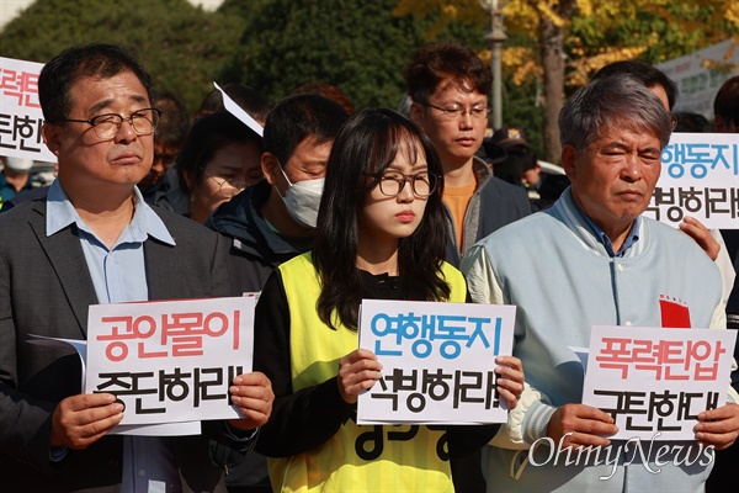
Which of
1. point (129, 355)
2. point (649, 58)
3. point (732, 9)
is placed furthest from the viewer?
point (649, 58)

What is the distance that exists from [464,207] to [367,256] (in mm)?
1960

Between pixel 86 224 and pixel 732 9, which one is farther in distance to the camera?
pixel 732 9

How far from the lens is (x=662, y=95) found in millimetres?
5980

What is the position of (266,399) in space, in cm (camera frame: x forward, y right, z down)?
(383, -30, 45)

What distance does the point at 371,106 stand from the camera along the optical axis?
174 inches

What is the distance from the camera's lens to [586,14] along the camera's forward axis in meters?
19.6

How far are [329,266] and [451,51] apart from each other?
260cm

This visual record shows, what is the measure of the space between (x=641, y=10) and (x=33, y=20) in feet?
95.6

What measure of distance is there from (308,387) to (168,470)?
509mm

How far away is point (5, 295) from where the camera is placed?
3.86m

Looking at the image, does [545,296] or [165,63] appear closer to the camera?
[545,296]

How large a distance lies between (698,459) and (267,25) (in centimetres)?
3194

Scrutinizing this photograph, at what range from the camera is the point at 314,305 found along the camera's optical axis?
4031 mm

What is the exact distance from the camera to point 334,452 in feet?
13.1

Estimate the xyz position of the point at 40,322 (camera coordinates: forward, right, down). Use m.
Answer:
(3.85, -0.98, 0.22)

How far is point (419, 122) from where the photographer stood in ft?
21.2

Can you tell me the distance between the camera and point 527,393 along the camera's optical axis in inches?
165

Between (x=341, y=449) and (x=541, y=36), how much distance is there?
17.5 metres

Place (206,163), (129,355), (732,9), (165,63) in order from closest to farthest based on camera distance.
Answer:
(129,355), (206,163), (732,9), (165,63)

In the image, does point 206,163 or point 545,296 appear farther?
point 206,163

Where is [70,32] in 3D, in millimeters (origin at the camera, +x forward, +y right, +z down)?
(45156, -10363, -7415)

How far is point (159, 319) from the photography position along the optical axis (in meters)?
3.78
